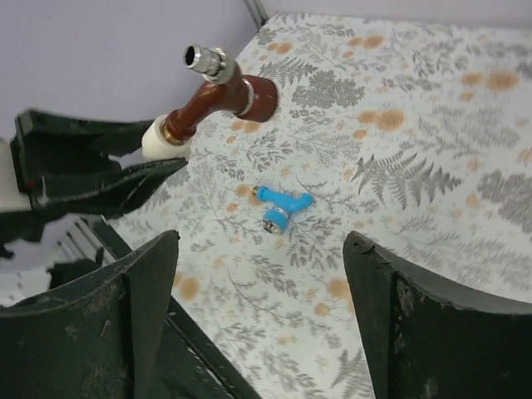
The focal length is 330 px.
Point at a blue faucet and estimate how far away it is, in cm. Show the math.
Location: (287, 204)
Endpoints: (276, 233), (283, 192)
Apparent span = sqrt((283 - 276)^2 + (233 - 192)^2) = 42 px
Actual span ≈ 7.1 cm
Depth = focal length * actual span / apparent span = 330 * 7.1 / 42 = 55.8 cm
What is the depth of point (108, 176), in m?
0.280
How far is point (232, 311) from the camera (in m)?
0.507
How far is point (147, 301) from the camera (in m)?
0.110
